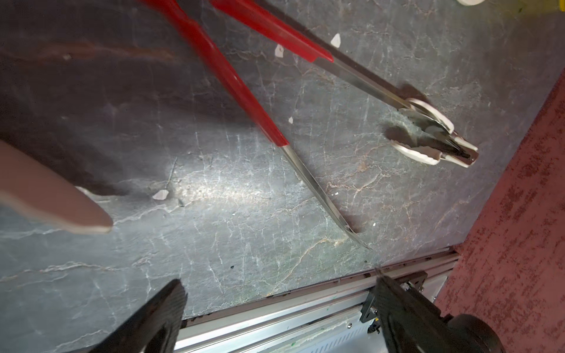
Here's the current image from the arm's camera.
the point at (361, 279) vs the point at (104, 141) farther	point at (361, 279)
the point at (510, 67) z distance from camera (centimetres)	30
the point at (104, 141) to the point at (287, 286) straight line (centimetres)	21
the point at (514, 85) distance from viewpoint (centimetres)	33
